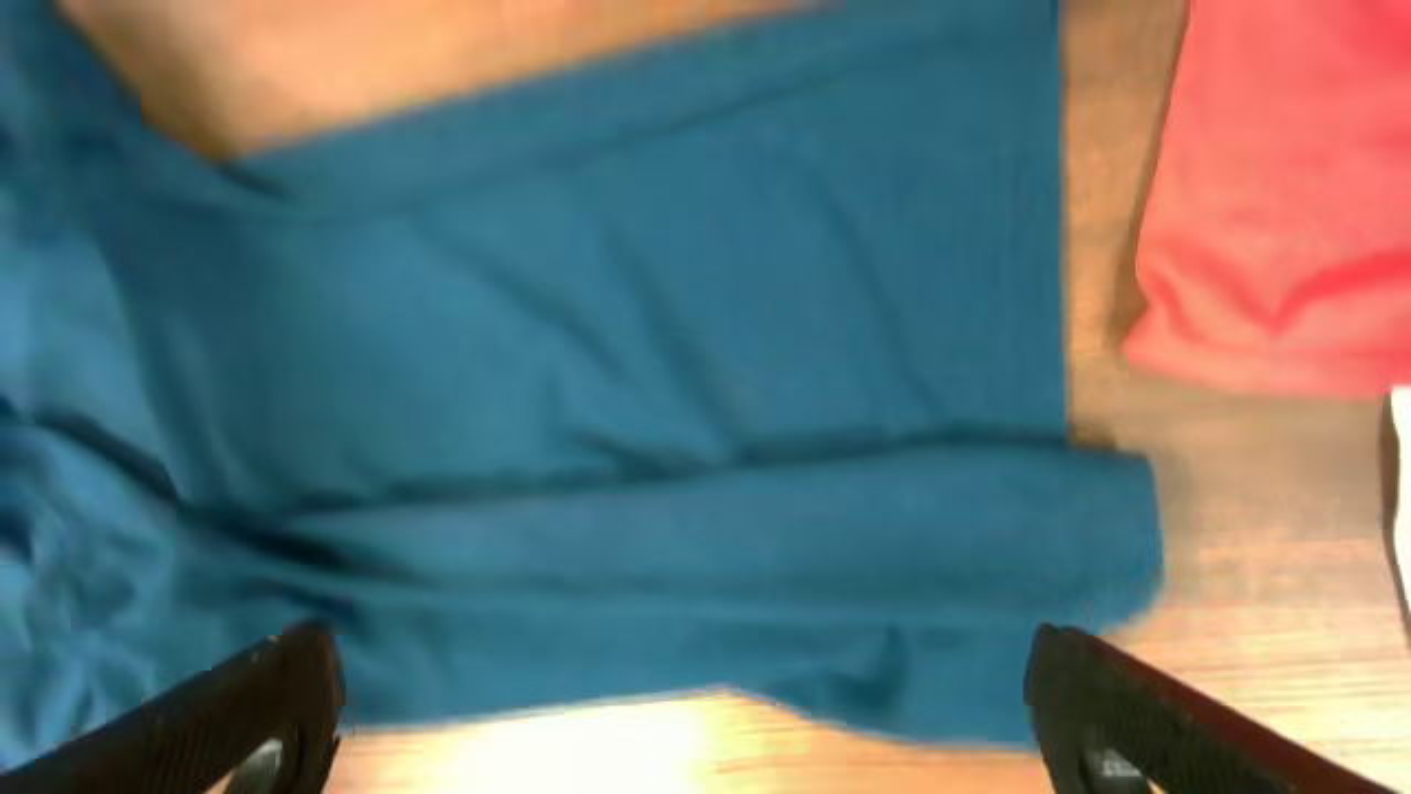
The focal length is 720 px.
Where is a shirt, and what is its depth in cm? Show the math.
Position in the image: (618, 378)
Endpoints: (580, 67), (580, 700)
Apparent span = 700 - 67 = 633 px
Real span ≈ 29.6 cm
Depth = focal length * real span / apparent span = 720 * 29.6 / 633 = 33.7 cm
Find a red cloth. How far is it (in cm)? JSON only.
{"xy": [1293, 199], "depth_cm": 25.6}
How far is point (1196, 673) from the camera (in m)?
0.280
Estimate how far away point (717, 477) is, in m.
0.322
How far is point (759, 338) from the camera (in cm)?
31.5
